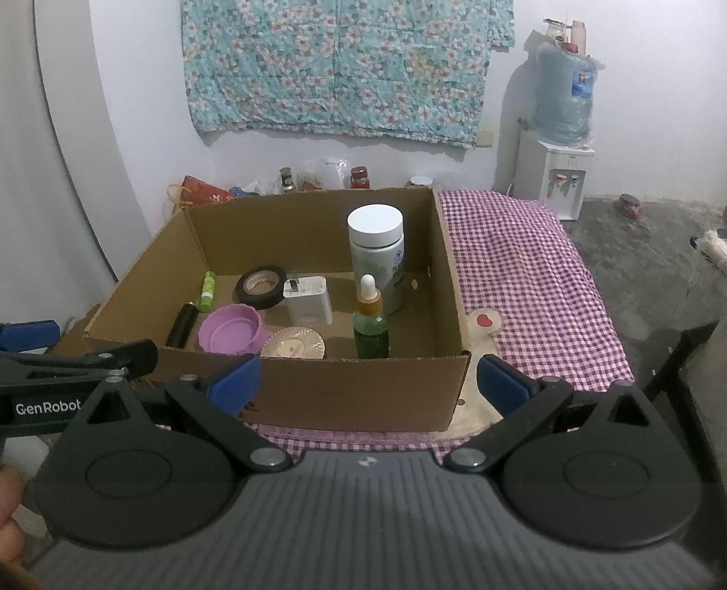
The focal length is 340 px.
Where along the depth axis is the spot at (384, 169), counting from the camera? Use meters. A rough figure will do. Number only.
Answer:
1.45
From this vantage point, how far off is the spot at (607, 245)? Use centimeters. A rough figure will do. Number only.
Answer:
123
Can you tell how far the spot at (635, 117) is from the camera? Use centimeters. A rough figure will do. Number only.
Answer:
117
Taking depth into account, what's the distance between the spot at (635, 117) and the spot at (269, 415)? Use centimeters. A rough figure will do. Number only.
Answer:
194
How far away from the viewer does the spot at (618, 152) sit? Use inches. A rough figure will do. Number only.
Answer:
52
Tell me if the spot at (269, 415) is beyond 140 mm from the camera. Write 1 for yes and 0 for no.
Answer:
1
